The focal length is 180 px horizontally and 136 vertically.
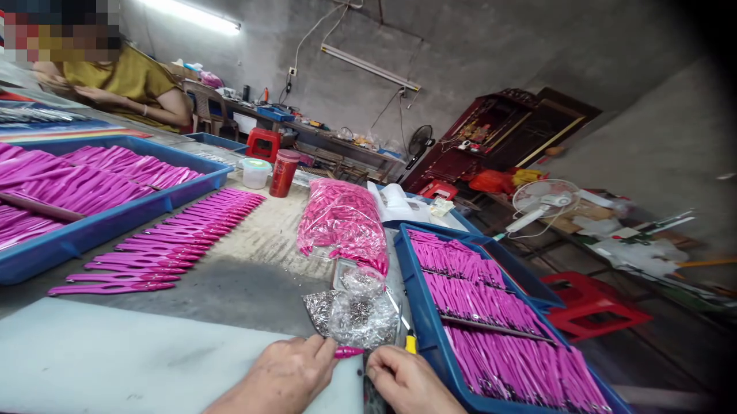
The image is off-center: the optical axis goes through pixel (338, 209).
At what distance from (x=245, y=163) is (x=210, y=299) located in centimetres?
43.4

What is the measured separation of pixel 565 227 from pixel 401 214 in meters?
2.13

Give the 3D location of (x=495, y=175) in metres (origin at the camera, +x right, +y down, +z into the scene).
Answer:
(1.805, -0.514, 2.067)

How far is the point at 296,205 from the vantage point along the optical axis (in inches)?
23.04

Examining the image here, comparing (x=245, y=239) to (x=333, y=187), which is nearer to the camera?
(x=245, y=239)

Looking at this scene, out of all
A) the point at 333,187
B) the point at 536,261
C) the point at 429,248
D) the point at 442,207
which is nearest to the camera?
the point at 429,248

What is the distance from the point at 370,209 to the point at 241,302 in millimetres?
389

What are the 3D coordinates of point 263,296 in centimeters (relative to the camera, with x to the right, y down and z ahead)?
(-12.6, 19.3, 29.7)

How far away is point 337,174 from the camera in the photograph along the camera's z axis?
228.7 cm

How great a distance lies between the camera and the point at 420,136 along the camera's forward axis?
7.166ft

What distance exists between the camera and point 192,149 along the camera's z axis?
69.5 cm

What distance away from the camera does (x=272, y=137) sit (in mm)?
1849

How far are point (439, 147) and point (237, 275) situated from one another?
9.099 ft

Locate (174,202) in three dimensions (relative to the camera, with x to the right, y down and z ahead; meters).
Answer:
(-0.360, -0.018, 0.390)

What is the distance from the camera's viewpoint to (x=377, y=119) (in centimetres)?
238.5

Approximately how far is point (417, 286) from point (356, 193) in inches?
13.84

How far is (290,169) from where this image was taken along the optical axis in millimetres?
517

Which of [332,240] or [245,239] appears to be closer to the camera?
[245,239]

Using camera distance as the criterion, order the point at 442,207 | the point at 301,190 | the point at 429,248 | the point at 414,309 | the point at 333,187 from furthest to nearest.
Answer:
the point at 442,207 > the point at 301,190 > the point at 333,187 > the point at 429,248 > the point at 414,309

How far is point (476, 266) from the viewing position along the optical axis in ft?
1.44

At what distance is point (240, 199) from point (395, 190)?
0.58 meters

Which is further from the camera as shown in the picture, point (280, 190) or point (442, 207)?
point (442, 207)

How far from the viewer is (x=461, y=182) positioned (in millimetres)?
3017
